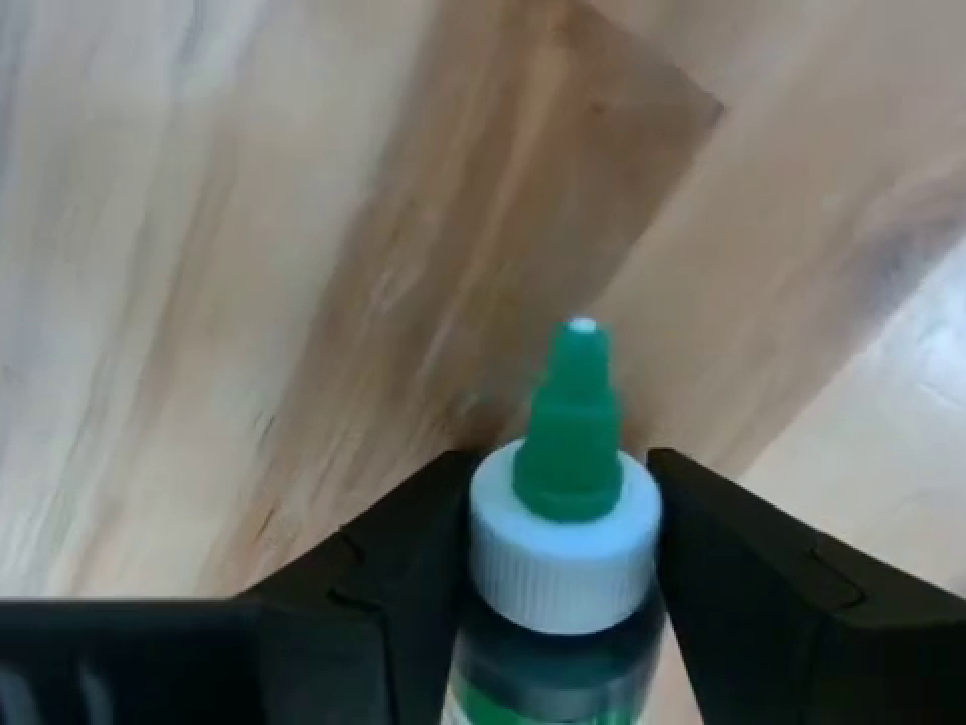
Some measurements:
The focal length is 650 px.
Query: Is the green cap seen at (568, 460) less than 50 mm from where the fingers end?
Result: Yes.
